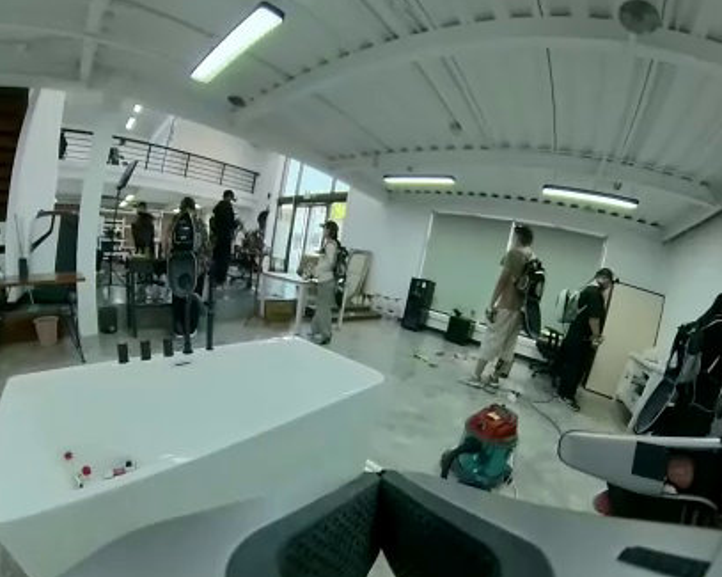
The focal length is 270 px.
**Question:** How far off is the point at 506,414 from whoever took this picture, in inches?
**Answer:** 50.5in, roughly.

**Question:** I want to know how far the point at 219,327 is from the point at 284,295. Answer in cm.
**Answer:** About 118.3cm.

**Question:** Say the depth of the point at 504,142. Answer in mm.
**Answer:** It's about 3022mm away.

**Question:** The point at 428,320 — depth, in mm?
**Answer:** 5240mm.

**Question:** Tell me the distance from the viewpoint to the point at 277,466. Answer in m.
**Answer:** Approximately 0.772m.

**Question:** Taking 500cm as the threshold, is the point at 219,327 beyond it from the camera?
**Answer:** no

